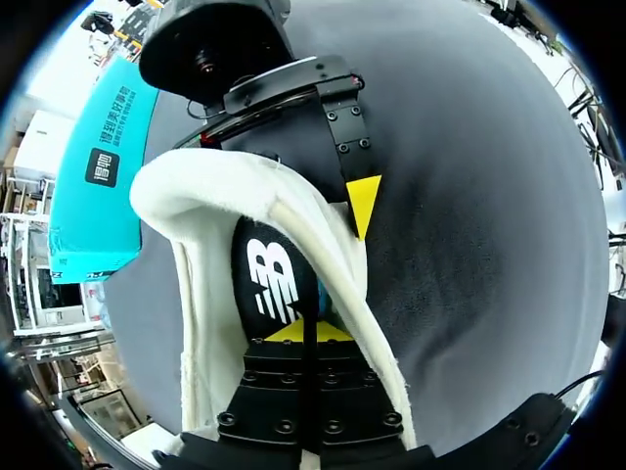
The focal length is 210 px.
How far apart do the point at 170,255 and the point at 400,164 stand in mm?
247

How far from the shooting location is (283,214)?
6.2 centimetres

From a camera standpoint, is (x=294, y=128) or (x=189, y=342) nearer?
(x=189, y=342)

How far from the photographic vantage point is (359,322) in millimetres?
65

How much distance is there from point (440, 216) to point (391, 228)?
38mm

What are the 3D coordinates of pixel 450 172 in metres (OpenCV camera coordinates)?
(0.102, -0.049, 0.121)

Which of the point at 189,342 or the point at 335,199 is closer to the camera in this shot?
the point at 189,342

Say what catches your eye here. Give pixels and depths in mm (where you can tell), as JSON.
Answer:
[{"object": "black insole", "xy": [273, 280], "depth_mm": 109}, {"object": "shoebox", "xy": [97, 166]}, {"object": "shoe", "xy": [210, 211]}]

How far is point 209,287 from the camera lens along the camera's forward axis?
89 millimetres

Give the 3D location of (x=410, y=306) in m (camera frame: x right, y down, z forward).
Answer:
(0.069, 0.047, 0.127)

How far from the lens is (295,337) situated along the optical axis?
0.301 feet

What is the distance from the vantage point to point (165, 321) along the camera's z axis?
20.1 cm

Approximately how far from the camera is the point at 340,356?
7.4 cm

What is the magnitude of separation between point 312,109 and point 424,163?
0.338 feet

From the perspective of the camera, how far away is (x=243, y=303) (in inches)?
4.36

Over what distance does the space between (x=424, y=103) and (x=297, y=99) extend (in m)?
0.108

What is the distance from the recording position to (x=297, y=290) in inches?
4.18

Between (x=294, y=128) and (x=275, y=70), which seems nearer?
(x=275, y=70)
